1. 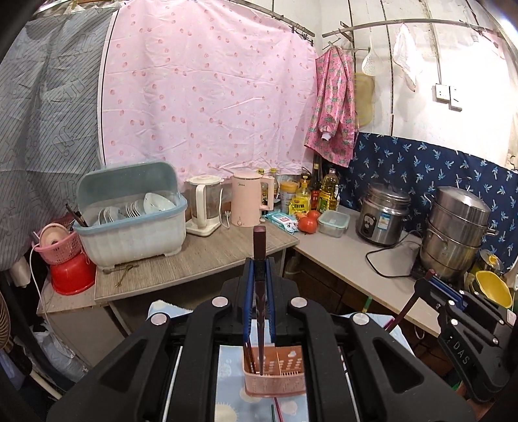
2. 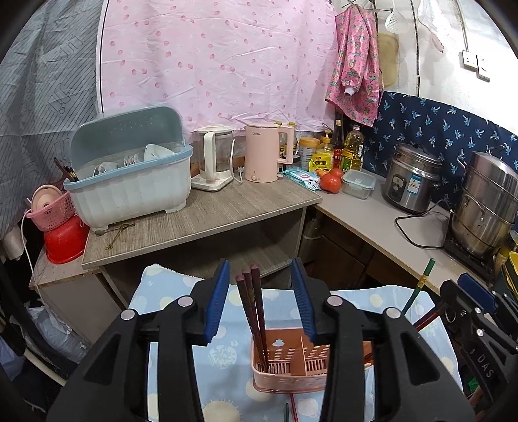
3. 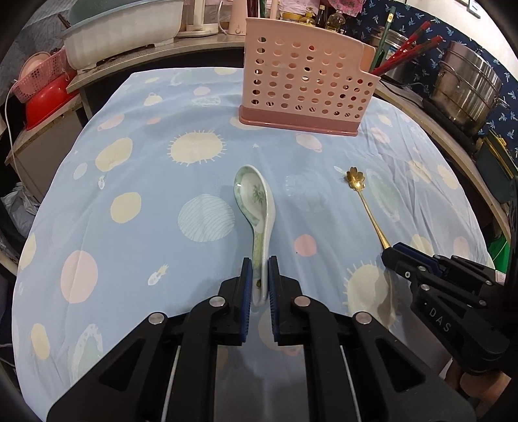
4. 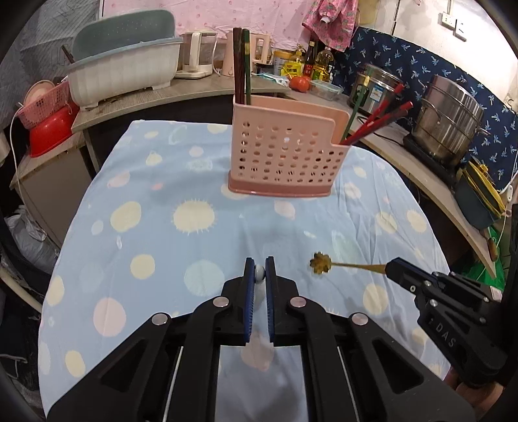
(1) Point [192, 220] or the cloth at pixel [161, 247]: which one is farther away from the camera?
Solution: point [192, 220]
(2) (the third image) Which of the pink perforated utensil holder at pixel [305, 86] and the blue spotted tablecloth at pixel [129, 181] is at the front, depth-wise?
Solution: the blue spotted tablecloth
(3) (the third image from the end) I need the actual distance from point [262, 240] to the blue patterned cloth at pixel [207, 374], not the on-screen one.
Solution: 31.8 inches
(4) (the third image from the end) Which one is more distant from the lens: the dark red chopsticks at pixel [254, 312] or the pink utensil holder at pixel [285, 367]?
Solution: the pink utensil holder
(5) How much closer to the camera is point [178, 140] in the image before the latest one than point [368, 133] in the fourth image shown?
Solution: 1.4 inches
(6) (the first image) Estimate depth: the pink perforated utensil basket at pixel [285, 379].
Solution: 9.5 inches
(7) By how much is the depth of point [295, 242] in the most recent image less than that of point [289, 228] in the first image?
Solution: 26.0 inches
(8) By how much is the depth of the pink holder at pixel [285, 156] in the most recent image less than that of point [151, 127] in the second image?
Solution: 11.6 inches
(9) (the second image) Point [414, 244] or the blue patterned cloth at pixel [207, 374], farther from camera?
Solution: point [414, 244]
